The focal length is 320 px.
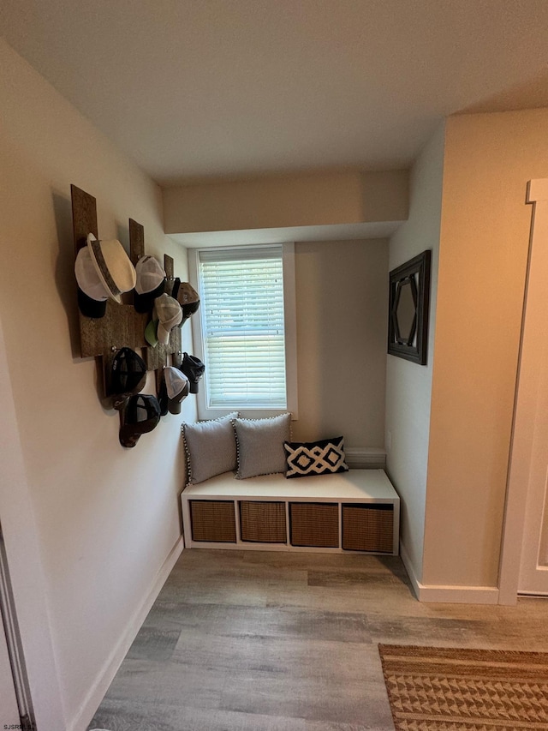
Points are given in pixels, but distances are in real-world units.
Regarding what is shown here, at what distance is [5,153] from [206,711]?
7.15 ft

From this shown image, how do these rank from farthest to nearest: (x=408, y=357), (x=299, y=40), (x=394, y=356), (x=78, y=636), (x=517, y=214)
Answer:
(x=394, y=356), (x=408, y=357), (x=517, y=214), (x=78, y=636), (x=299, y=40)

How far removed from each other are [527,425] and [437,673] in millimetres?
1215

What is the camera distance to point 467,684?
142cm

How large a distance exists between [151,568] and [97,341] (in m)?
1.39

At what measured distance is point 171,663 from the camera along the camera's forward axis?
154 centimetres

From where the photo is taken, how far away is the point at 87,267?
120 centimetres

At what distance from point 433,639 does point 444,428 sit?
1.04m

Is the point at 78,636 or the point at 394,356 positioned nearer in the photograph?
the point at 78,636

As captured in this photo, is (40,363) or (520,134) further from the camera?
(520,134)

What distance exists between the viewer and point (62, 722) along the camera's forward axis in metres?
1.19

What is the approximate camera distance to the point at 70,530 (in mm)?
1245

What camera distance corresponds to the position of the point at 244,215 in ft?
6.74

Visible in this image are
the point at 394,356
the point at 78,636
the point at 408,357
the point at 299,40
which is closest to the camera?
the point at 299,40

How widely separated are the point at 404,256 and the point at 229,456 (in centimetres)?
186

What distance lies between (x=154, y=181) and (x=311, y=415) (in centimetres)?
196

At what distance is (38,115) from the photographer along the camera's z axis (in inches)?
44.7

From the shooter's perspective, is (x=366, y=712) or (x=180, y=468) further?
(x=180, y=468)

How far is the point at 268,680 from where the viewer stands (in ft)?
4.75

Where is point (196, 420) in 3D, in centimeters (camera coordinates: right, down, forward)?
(-64, 45, 270)

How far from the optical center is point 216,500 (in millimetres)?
2268

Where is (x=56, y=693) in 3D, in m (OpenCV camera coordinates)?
(-0.78, 1.17, 1.16)

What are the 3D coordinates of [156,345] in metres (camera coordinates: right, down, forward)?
(-0.66, -0.11, 1.83)
